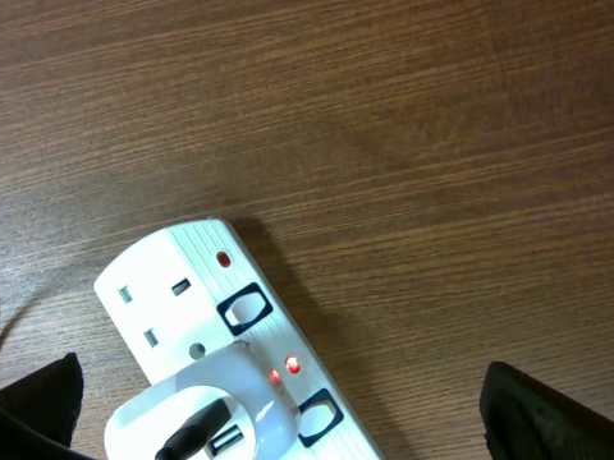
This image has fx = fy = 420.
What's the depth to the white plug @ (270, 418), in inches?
roughly 5.5 in
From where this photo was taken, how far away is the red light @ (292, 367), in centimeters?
roughly 17.6 cm
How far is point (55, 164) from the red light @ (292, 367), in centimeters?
roughly 16.0 cm
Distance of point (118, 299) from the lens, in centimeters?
roughly 17.8 cm
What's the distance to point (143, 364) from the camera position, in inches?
roughly 6.9 in
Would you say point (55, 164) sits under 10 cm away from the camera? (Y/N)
N
